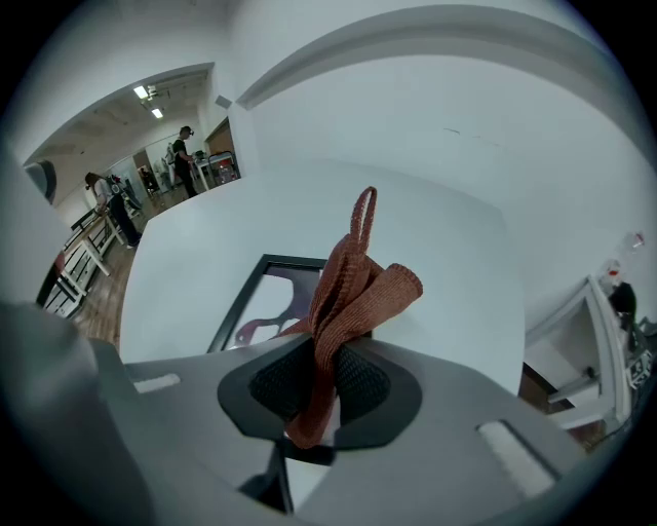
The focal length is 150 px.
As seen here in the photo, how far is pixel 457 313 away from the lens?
15.0cm

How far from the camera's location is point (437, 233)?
10.73 inches

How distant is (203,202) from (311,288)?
1.787 feet

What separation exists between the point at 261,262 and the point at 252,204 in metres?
0.256

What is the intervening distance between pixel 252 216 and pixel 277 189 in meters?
0.178

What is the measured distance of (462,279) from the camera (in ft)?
0.609

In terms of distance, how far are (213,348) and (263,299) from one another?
78 millimetres

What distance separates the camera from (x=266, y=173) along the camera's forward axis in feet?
2.174

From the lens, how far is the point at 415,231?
10.82 inches

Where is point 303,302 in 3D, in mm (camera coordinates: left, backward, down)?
(27, -167, 49)

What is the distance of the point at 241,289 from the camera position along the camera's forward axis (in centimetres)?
18.0

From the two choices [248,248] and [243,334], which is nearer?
[243,334]

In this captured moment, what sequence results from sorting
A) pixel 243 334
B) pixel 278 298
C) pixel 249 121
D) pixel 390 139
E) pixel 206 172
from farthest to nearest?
pixel 206 172 > pixel 249 121 > pixel 390 139 > pixel 278 298 > pixel 243 334

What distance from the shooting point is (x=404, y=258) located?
8.71 inches

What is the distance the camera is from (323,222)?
0.974 ft

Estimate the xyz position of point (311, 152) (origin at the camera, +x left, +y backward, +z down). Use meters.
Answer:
(0.126, -1.075, -0.832)

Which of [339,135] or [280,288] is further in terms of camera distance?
[339,135]

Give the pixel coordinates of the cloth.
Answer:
[354, 272]
